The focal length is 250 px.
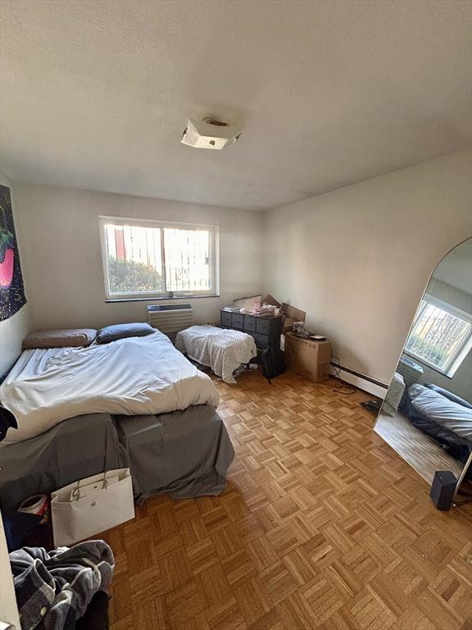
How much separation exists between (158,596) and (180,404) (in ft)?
2.87

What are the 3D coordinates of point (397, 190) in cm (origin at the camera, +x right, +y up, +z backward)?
(157, 121, -248)

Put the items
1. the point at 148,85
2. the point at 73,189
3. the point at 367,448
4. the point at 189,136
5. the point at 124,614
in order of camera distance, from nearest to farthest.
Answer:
the point at 124,614
the point at 148,85
the point at 189,136
the point at 367,448
the point at 73,189

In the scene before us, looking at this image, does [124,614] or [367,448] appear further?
[367,448]

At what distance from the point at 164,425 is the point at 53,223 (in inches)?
117

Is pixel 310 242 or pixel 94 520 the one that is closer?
pixel 94 520

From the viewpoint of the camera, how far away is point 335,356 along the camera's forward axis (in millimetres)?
3287

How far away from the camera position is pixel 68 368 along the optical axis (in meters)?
2.11

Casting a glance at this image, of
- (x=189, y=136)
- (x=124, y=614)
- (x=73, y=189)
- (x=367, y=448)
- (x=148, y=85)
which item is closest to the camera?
(x=124, y=614)

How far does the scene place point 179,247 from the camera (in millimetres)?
3984

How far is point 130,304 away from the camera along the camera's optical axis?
12.0 ft

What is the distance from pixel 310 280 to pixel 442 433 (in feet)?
7.31

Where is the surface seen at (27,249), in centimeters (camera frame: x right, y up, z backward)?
(-251, 78, -305)

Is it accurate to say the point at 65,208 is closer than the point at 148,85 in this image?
No

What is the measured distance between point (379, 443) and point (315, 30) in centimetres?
264

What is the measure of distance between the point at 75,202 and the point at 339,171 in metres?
3.11

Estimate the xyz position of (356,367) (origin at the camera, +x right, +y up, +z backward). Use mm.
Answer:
(1433, -621, -3027)

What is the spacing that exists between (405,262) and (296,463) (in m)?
2.09

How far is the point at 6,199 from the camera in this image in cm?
247

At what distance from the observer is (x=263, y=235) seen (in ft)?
14.7

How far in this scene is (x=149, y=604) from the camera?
1.10m

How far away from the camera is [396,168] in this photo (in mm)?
2410

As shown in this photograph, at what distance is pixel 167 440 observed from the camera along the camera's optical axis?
156 centimetres
